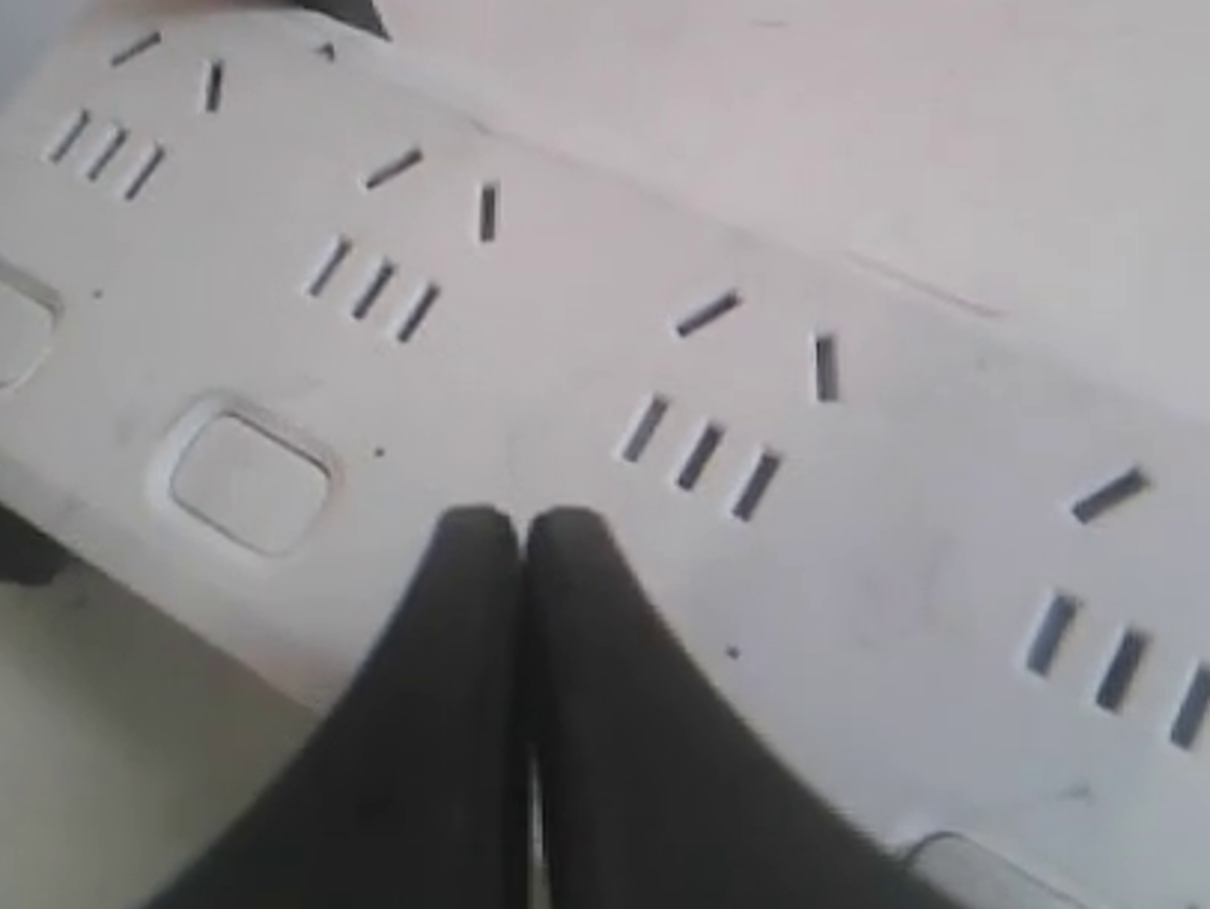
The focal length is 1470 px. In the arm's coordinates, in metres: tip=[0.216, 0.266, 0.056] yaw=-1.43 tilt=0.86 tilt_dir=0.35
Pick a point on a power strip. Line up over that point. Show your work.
Power strip: pixel (239, 311)
Where the gripper would land: (574, 735)
Offset right in the image ≈ -0.030 m
Offset up in the image ≈ 0.038 m
Image right, in the arm's axes = (cos(yaw), sin(yaw)) = (cos(-1.43), sin(-1.43)) = (0.140, -0.990)
Image up, in the arm's axes = (-sin(yaw), cos(yaw)) = (0.990, 0.140)
Move = offset right · image right + offset up · image up = -0.030 · (0.140, -0.990) + 0.038 · (0.990, 0.140) = (0.033, 0.035) m
Goal = tip + move = (0.216, 0.266) + (0.033, 0.035) = (0.249, 0.301) m
Length of the move = √(0.033² + 0.035²) = 0.048 m
Lined up before the move (within 0.02 m)? 0.048 ≥ 0.02, so no
